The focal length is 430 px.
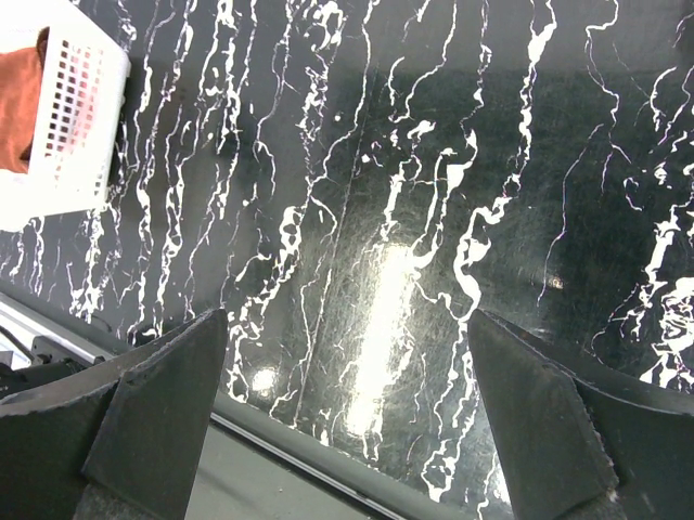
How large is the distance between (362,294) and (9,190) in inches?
16.92

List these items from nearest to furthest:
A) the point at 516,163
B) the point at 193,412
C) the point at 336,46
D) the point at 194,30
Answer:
the point at 193,412, the point at 516,163, the point at 336,46, the point at 194,30

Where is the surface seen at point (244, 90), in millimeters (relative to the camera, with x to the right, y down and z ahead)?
(-109, -178, 432)

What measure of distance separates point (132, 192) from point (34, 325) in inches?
10.96

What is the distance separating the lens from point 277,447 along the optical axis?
411 mm

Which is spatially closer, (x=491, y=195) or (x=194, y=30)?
(x=491, y=195)

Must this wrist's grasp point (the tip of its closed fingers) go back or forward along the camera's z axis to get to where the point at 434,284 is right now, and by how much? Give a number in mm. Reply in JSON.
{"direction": "forward", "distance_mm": 189}

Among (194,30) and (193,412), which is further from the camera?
(194,30)

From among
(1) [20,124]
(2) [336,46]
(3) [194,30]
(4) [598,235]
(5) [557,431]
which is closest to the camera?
(5) [557,431]

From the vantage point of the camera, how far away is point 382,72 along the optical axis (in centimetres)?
36.2

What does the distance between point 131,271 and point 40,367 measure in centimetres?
17.1

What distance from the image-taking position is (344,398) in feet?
1.227

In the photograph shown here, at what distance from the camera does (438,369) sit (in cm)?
33.6

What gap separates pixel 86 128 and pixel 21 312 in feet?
1.090

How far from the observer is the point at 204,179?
455 millimetres

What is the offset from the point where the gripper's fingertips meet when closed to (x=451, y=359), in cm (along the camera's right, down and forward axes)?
(8.0, 5.4, 18.2)

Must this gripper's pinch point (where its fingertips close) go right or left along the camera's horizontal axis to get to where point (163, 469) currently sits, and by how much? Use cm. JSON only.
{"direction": "left", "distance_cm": 4.3}

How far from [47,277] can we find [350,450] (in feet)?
1.652

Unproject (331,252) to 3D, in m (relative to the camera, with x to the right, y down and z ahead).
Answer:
(-0.018, -0.011, 0.382)

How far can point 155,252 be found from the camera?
48.9cm

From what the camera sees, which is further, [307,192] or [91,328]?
[91,328]

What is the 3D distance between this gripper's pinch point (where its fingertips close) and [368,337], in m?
0.220

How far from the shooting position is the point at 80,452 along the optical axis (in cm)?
7.0

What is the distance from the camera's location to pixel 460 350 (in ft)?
1.076

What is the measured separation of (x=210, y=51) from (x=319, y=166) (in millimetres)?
197

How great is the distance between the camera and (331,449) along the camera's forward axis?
381mm

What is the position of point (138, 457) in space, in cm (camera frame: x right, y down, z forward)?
(-4.5, 4.1, 8.8)
